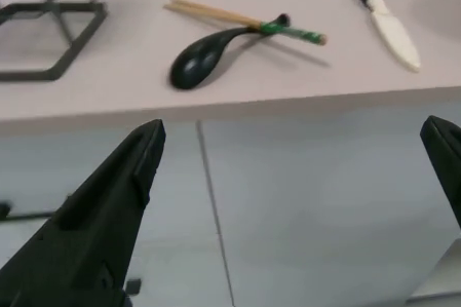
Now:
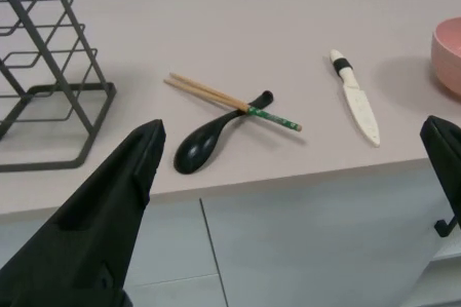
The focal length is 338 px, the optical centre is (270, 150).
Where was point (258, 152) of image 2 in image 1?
[270, 72]
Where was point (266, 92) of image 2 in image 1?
[282, 15]
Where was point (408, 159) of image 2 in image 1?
[456, 85]
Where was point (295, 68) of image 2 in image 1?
out of view
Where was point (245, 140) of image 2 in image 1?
[255, 60]
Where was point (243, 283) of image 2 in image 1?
[247, 249]
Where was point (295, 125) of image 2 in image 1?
[317, 36]
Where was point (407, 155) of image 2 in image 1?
[454, 81]
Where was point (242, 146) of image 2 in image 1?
[251, 65]
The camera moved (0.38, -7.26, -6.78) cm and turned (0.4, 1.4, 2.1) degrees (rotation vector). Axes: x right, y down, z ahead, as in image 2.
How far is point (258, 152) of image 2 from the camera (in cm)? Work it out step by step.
Match in image 1: (270, 72)
Lens distortion: small
With the camera's turn undone = (270, 72) rotated by (-0.4, -1.4, -2.1) degrees = (259, 75)
Parallax in y = 75 - 152 = -77 px
Pixels from centre = 75 - 150 = -75 px
Depth = (focal length * move down - pixels from centre * move ahead) / parallax = (338 * (-7.26) - (-75) * (-6.78)) / (-77) = (-2453.88 - 508.5) / (-77) = -2962.38 / (-77) = 38.5 cm
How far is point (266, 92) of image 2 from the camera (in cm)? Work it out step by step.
Match in image 1: (282, 15)
Lens distortion: small
With the camera's turn undone = (282, 15) rotated by (-0.4, -1.4, -2.1) degrees = (269, 18)
Parallax in y = 18 - 92 = -74 px
Pixels from centre = 18 - 150 = -132 px
Depth = (focal length * move down - pixels from centre * move ahead) / parallax = (338 * (-7.26) - (-132) * (-6.78)) / (-74) = (-2453.88 - 894.96) / (-74) = -3348.84 / (-74) = 45.3 cm
